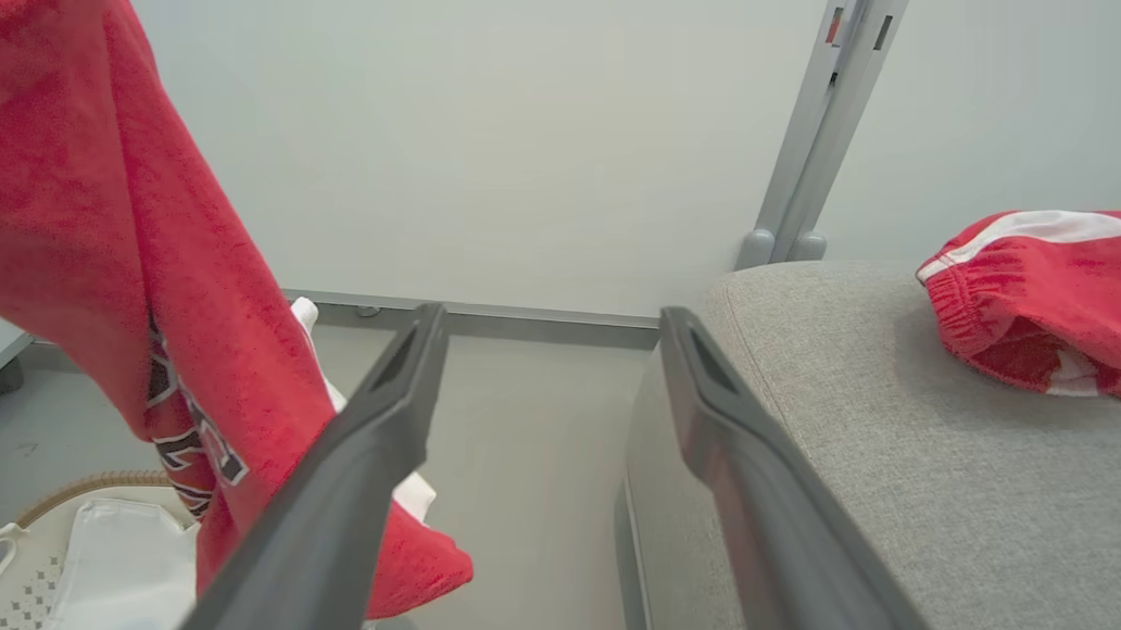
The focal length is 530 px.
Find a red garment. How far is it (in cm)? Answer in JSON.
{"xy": [1078, 295], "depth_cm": 24.0}
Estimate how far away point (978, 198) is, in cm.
65.6
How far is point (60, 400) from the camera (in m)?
0.679
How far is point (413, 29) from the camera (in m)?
0.577
